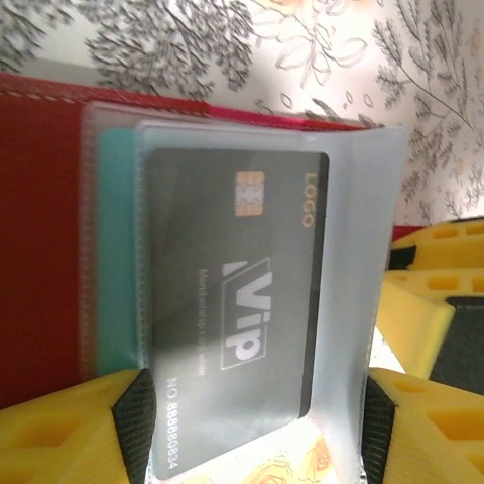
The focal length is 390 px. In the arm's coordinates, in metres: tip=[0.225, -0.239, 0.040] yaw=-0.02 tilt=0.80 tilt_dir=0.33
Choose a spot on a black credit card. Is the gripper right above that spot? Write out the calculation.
Black credit card: at (237, 219)
Where the gripper would land: (207, 360)
Error right in the picture ≈ 0.010 m
Error up in the picture ≈ 0.038 m
Picture right, in the arm's axes = (cos(yaw), sin(yaw)) = (cos(-0.02), sin(-0.02)) = (1.000, -0.020)
Picture up, in the arm's axes = (-sin(yaw), cos(yaw)) = (0.020, 1.000)
Move = error right × picture right + error up × picture up = 0.010 × (1.000, -0.020) + 0.038 × (0.020, 1.000) = (0.011, 0.038) m
Target = tip + move = (0.225, -0.239) + (0.011, 0.038) = (0.236, -0.201) m
Distance to move = √(0.011² + 0.038²) = 0.040 m
Lined up (within 0.02 m)? 0.040 ≥ 0.02, so no
